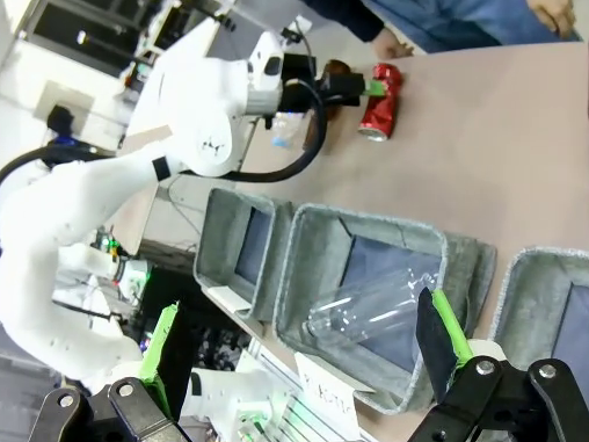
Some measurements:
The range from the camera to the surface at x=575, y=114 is 0.419 metres.
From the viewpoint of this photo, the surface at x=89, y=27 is 3.867 metres away.
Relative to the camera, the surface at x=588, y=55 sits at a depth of 0.413 metres.
